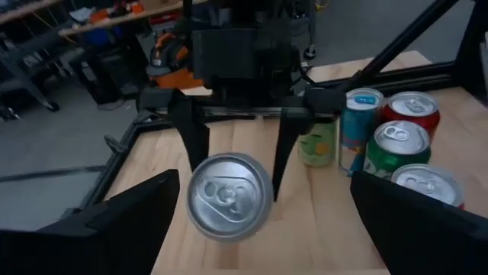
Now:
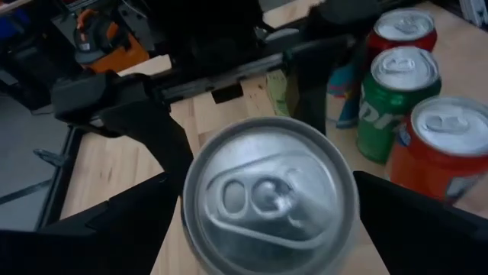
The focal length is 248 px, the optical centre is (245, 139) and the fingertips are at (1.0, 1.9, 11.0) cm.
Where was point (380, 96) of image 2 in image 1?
[378, 155]
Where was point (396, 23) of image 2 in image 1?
[407, 101]
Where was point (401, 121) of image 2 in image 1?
[389, 177]
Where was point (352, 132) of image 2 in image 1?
[350, 180]
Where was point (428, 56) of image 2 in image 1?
[423, 132]
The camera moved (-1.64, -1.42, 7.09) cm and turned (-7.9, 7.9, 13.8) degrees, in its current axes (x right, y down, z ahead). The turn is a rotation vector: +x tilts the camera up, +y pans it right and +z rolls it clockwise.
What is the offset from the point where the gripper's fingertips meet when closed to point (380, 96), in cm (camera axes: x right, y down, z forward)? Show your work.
Match in image 1: (378, 155)
Lens distortion: small
With the camera's turn undone = (378, 155) rotated by (7.9, -7.9, -13.8) degrees = (334, 94)
Disparity in x = 334 − 380 = -46 px
Pixels from centre = 334 − 245 = 89 px
Depth = (focal length × move right − pixels from centre × move ahead) ÷ disparity = (248 × (-1.64) − 89 × 7.09) ÷ (-46) = (-406.72 − 631.01) ÷ (-46) = -1037.73 ÷ (-46) = 22.6 cm
Right of the camera ≈ 12.5 cm
Down from the camera ≈ -4.0 cm
From the fingertips = (right, down, depth) − fingertips = (12.5, -4.0, 22.6) − (1.0, 1.9, 11.0) = (11.5, -5.9, 11.6) cm
Between the fingers? no
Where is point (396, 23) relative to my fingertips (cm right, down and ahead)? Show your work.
Match in image 1: (407, 101)
Lens distortion: small
With the camera's turn undone = (407, 101) rotated by (7.9, -7.9, -13.8) degrees = (351, 37)
Disparity in x = 351 − 396 = -45 px
Pixels from centre = 351 − 245 = 106 px
Depth = (focal length × move right − pixels from centre × move ahead) ÷ disparity = (248 × (-1.64) − 106 × 7.09) ÷ (-45) = (-406.72 − 751.54) ÷ (-45) = -1158.26 ÷ (-45) = 25.7 cm
Right of the camera ≈ 15.8 cm
Down from the camera ≈ -12.3 cm
From the fingertips = (right, down, depth) − fingertips = (15.8, -12.3, 25.7) − (1.0, 1.9, 11.0) = (14.8, -14.2, 14.7) cm
Between the fingers? no
